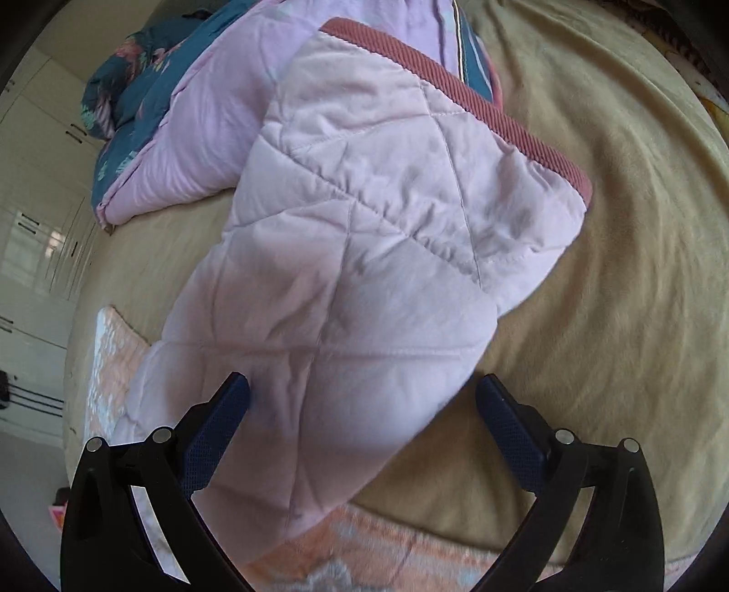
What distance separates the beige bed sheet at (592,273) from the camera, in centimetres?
It's 8.6 cm away.

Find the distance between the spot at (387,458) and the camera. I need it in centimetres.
The spot at (387,458) sits about 8.4 cm away.

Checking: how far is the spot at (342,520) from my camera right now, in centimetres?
It's about 8.3 cm away.

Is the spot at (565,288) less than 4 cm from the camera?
nope

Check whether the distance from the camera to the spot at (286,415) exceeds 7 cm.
yep

